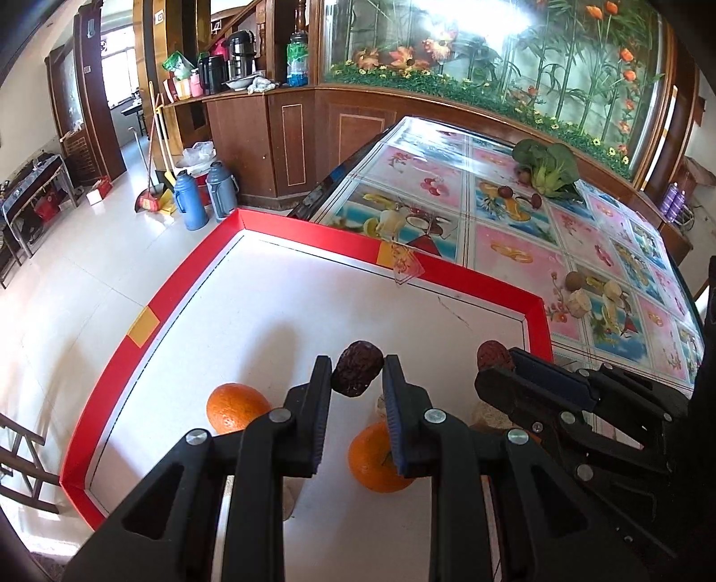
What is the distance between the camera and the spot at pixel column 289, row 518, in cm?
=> It's about 10.1 cm away.
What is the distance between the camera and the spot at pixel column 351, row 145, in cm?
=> Roughly 125.8 cm from the viewpoint.
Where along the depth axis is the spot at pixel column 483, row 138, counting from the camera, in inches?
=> I'd say 20.1 in.
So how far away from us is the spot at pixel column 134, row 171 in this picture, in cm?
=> Its depth is about 207.3 cm.
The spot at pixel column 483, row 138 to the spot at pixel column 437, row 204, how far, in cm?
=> It comes to 37.9 cm.
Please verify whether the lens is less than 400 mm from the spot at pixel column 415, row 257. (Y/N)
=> Y
